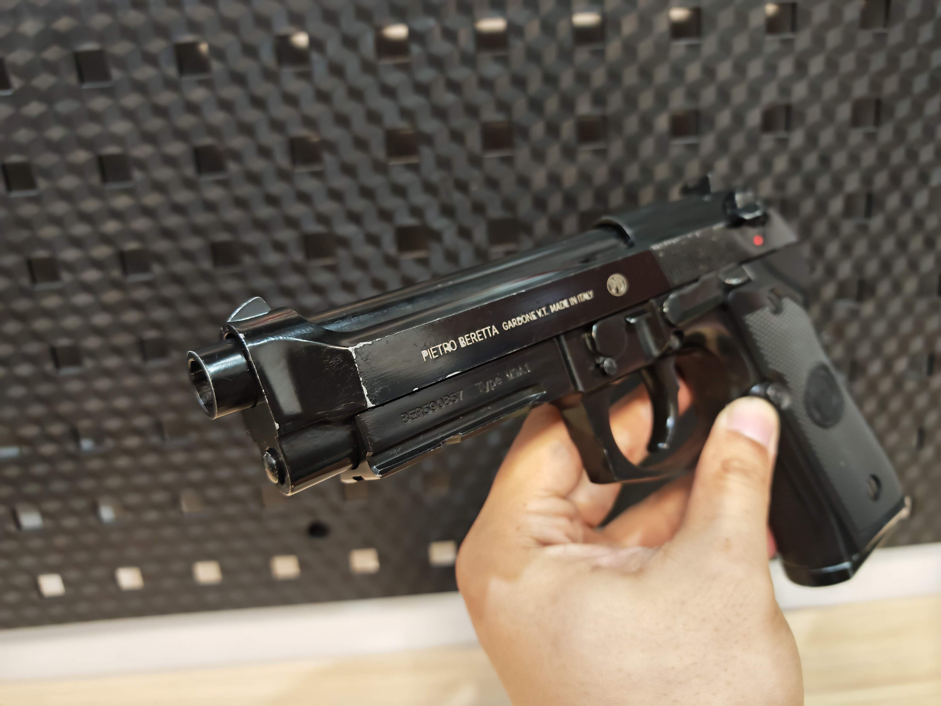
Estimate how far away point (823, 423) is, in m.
0.21
